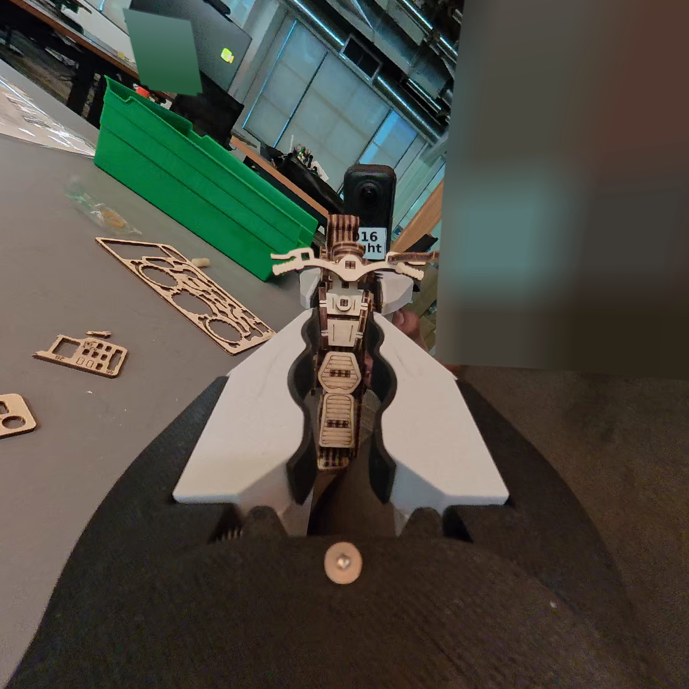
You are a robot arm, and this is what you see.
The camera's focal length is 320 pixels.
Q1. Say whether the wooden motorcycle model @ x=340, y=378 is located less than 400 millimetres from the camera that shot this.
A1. yes

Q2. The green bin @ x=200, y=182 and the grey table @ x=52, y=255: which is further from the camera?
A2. The green bin sits farther back.

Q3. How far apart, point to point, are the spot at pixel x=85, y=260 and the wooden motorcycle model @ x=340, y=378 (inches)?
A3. 10.1 inches or so.

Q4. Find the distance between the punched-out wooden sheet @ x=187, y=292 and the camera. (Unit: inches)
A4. Its depth is about 12.6 inches.

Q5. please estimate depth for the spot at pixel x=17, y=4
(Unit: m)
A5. The spot at pixel x=17, y=4 sits about 1.426 metres away.

